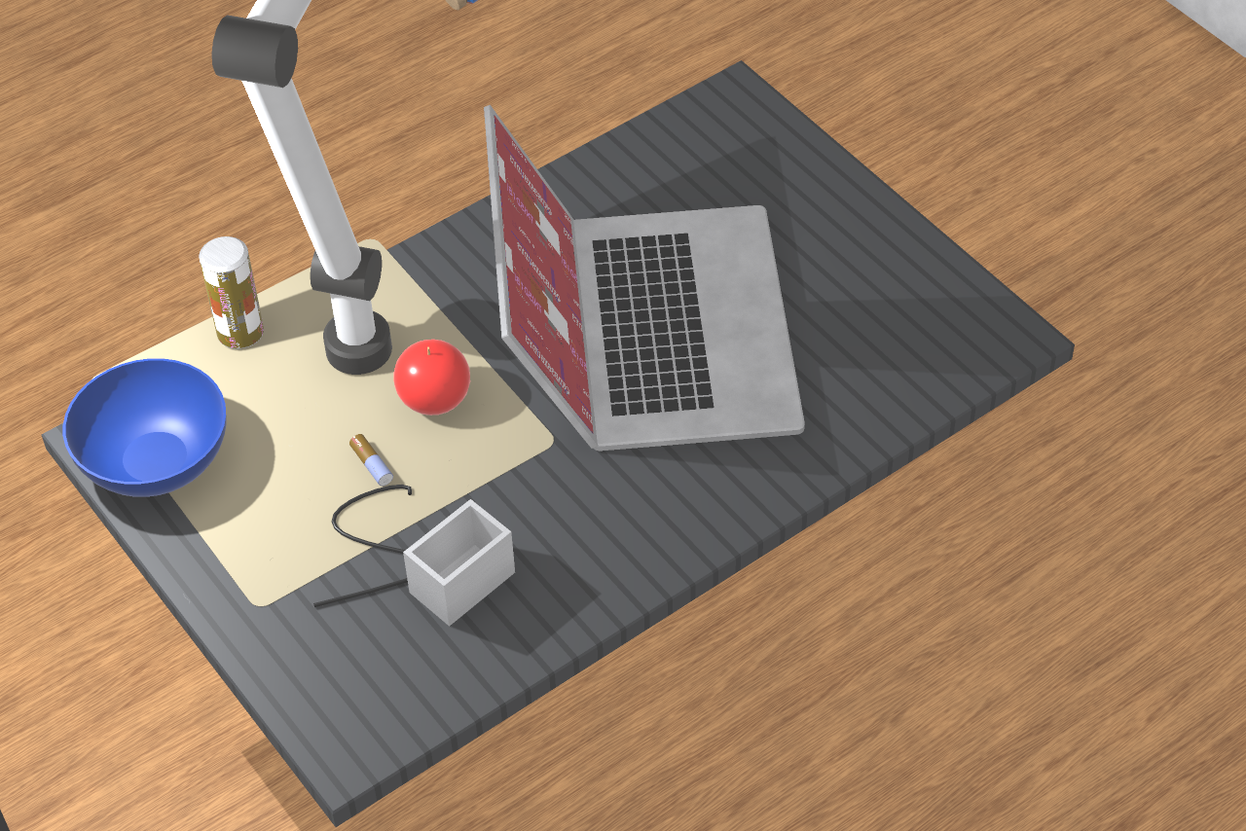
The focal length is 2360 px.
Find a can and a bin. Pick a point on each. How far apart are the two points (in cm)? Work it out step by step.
Can: at (232, 292), depth ≈ 257.3 cm
Bin: at (459, 561), depth ≈ 245.4 cm
Gap across the image ≈ 38.4 cm
Depth gap = 257.3 − 245.4 = 11.9 cm
Distance = √(gap across the image² + depth gap²) = √(38.4² + 11.9²) = 40.2 cm
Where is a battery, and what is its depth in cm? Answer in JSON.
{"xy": [371, 459], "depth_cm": 252.2}
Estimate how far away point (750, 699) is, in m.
3.112
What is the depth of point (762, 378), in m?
2.593
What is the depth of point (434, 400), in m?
2.535
